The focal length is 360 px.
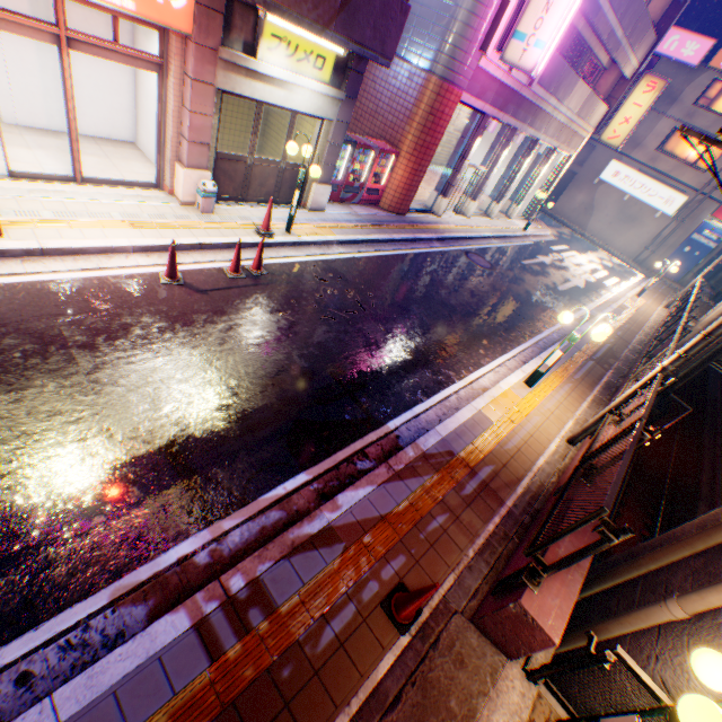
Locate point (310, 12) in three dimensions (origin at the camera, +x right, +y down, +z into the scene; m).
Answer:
(-0.98, -6.78, 7.04)

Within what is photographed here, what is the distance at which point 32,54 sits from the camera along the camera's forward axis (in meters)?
8.00

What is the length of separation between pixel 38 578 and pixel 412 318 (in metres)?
8.25

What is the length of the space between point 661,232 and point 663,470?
59.6 ft

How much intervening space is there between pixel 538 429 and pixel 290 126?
9.71m

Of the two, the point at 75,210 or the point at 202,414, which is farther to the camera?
the point at 75,210

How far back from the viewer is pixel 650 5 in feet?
60.7

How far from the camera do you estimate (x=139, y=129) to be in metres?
9.98

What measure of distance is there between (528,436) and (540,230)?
2149 cm

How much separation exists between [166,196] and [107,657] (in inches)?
362

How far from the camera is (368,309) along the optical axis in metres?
9.10

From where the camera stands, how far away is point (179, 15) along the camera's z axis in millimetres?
6609

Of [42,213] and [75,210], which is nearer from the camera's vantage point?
[42,213]

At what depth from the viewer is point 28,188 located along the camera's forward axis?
7047 millimetres

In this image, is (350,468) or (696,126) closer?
(350,468)

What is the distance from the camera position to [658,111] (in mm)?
26328

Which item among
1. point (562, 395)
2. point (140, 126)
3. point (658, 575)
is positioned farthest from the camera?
point (140, 126)

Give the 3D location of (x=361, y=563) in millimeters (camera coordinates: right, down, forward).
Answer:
(7, 2467, 4398)

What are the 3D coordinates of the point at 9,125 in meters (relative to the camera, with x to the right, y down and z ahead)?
(-8.30, -5.56, 8.53)

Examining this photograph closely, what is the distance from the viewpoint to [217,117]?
8.19m

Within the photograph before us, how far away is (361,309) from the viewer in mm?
8977

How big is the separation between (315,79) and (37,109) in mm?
6674

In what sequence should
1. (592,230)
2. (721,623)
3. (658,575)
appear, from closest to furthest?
(721,623)
(658,575)
(592,230)
